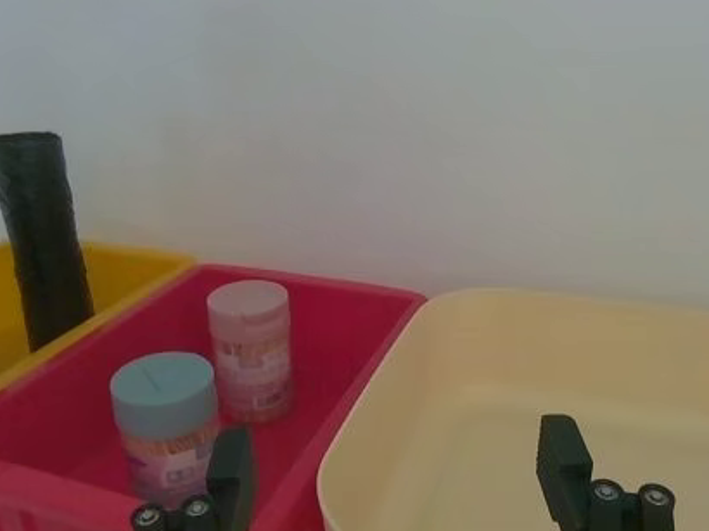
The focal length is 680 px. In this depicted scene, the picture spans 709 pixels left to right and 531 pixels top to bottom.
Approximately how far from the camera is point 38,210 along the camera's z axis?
17.26 inches

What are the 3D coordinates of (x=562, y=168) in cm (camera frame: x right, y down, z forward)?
(13.6, -6.3, 44.4)

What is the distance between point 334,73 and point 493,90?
0.111m

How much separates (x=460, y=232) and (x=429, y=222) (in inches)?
0.93

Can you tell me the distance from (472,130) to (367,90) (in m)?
0.078

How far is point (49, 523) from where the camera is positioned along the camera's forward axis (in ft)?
0.947

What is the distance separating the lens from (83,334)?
1.310ft

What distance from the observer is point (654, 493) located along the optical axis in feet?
0.468

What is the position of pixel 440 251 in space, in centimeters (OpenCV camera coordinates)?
(6.2, -1.0, 49.5)

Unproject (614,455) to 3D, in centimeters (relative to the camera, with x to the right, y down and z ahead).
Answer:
(15.2, 11.1, 38.7)

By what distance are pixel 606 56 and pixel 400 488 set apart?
11.11 inches

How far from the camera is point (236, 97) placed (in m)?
0.511

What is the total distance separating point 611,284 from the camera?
1.502ft

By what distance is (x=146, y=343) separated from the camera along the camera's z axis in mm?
438

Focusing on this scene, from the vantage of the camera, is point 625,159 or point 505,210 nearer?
point 625,159

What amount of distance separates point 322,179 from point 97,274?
0.624 feet

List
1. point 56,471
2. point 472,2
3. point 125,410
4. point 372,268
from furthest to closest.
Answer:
point 372,268 → point 472,2 → point 56,471 → point 125,410

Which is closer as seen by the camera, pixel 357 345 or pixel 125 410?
pixel 125 410

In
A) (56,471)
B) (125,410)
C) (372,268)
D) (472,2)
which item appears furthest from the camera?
(372,268)

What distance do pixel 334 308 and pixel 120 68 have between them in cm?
25.9

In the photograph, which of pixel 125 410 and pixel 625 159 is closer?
pixel 125 410

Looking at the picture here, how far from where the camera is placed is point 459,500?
1.186 ft

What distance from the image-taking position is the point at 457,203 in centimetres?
47.8
